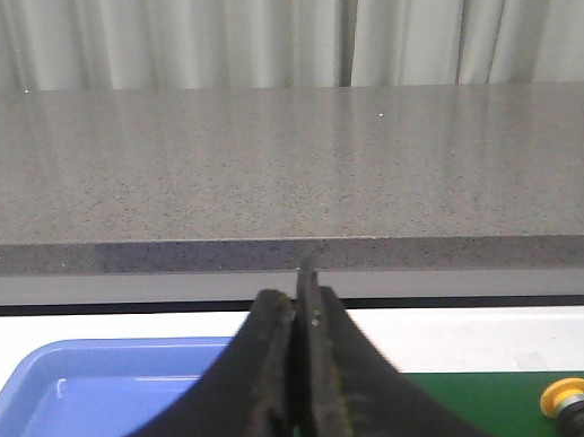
Prompt: depth of point (107, 325)
Round it.
Response: The depth is 0.62 metres.

Prompt: Tell me the distance between the camera and point (162, 175). Round it.
Response: Approximately 0.75 metres.

Prompt: Measure the straight-line distance from point (162, 175) to point (478, 64). Round it.
Response: I get 0.75 metres.

Prompt: What's the length of the vector from point (107, 325) to point (350, 146)? Round it.
Response: Somewhere around 0.44 metres.

Prompt: Which has the larger depth value, point (408, 265) or point (478, 64)?
Response: Point (478, 64), it's more distant.

Prompt: In three-dimensional space, how far apart are point (408, 265) and point (165, 419)? Round it.
Response: It comes to 0.56 metres.

